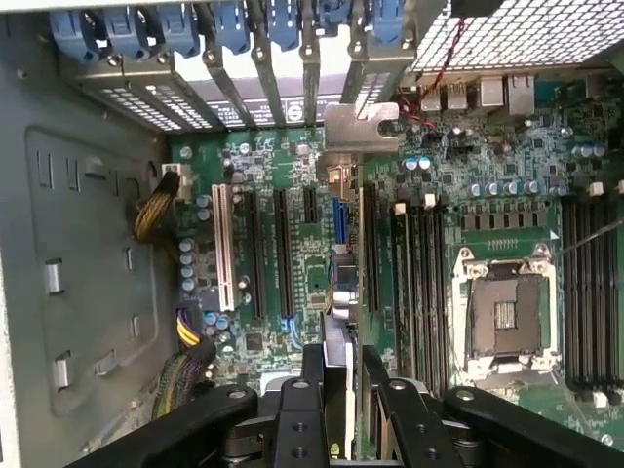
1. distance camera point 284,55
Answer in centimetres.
16.0cm
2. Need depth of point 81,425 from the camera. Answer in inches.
6.5in
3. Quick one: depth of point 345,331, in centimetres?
14.4cm
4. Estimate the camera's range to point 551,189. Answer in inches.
10.7in
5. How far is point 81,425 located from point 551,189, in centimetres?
31.3cm
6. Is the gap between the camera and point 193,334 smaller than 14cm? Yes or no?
no
